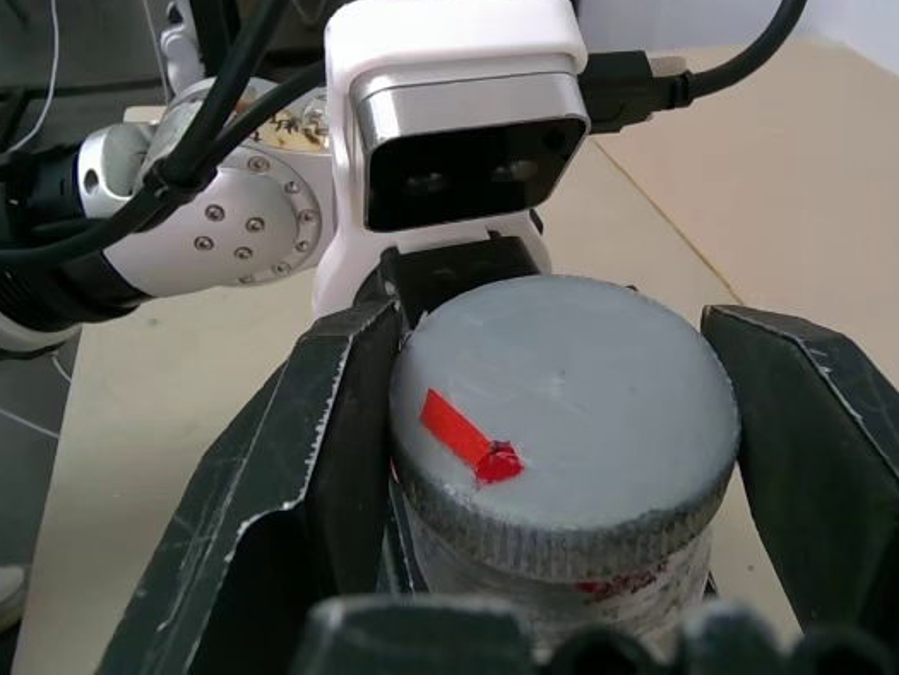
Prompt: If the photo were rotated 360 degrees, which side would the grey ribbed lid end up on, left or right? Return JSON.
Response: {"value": "right"}

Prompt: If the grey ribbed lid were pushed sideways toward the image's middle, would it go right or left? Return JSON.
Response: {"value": "left"}

